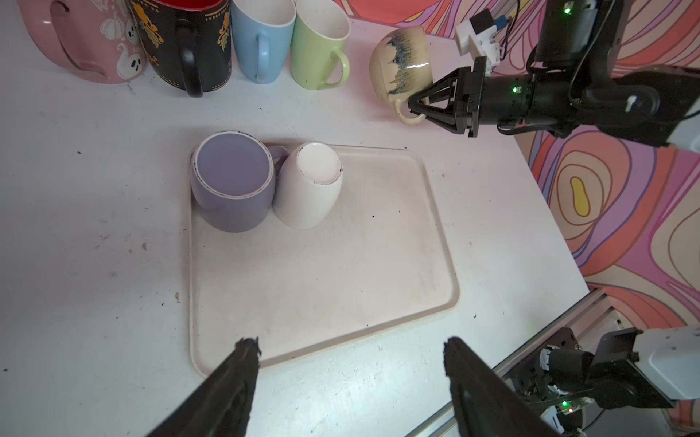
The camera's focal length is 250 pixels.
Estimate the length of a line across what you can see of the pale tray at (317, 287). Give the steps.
Actual span: about 38.7 cm
Edges: (190, 291), (436, 213)
Span in pixels = sqrt((436 - 190)^2 + (291 - 213)^2) = 258 px
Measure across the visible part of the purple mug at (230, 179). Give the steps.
Actual span: about 10.8 cm
Edges: (215, 227), (246, 134)
Span in pixels = sqrt((246 - 215)^2 + (227 - 134)^2) = 98 px
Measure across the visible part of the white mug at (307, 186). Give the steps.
Actual span: about 11.4 cm
Edges: (289, 225), (327, 145)
Span in pixels = sqrt((327 - 289)^2 + (225 - 145)^2) = 89 px
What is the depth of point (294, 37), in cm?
35.6
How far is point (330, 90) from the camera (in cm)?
45.1
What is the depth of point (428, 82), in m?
0.36
